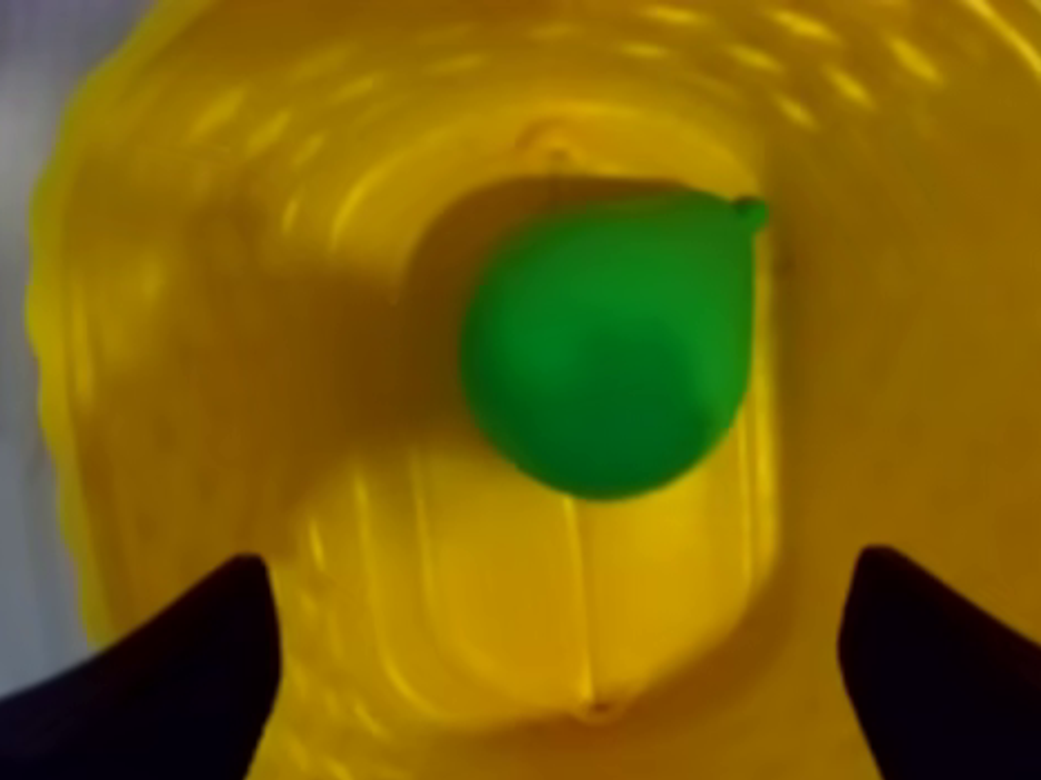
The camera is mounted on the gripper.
I'm about to grab the green pear near (609,342). How wide is it, in m? No need to be exact. Leave out the unit.
0.07
